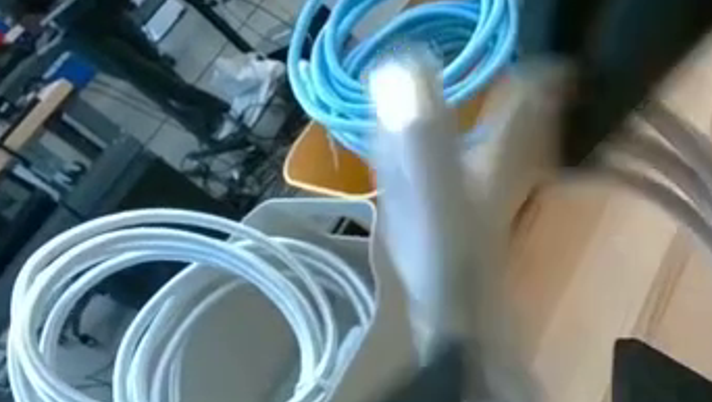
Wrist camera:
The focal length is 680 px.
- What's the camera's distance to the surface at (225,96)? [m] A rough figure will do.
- Close to 3.46 m.
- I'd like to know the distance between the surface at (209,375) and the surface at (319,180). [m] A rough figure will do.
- Around 0.14 m, point to point.
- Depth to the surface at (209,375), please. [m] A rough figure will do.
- Around 0.40 m.
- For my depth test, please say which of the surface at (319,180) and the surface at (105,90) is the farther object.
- The surface at (105,90), I'd say.
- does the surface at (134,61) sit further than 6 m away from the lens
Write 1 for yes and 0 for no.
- 0
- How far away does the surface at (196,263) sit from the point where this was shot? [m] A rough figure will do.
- Approximately 0.38 m.
